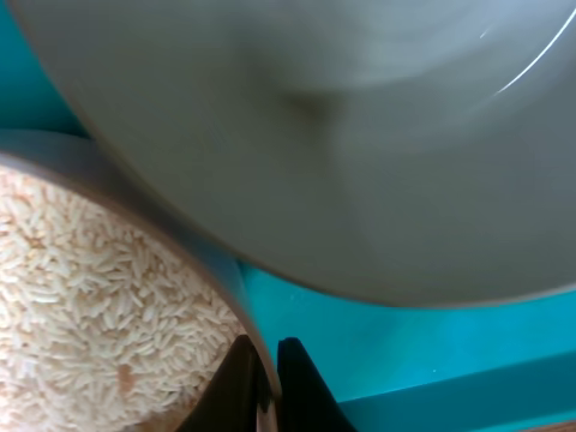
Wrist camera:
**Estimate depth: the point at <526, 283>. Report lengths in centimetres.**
About 6.8 centimetres.

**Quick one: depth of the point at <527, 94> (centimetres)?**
About 9.2 centimetres.

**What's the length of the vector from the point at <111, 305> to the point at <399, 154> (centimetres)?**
About 8.5 centimetres.

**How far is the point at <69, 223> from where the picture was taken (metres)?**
About 0.099 metres.

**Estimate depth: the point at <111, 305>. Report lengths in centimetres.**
About 10.5 centimetres.

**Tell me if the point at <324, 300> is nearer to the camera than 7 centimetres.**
Nope.

